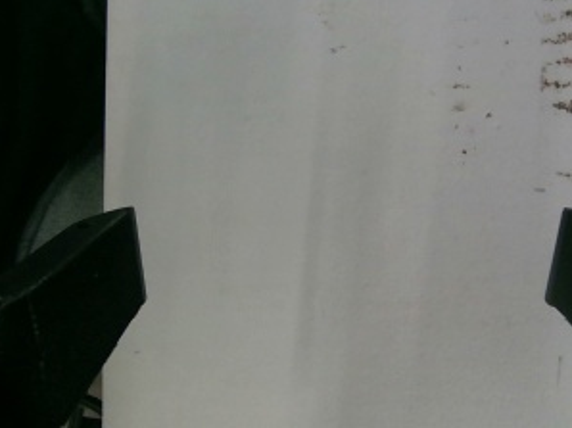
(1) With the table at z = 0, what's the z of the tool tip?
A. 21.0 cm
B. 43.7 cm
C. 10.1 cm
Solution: C
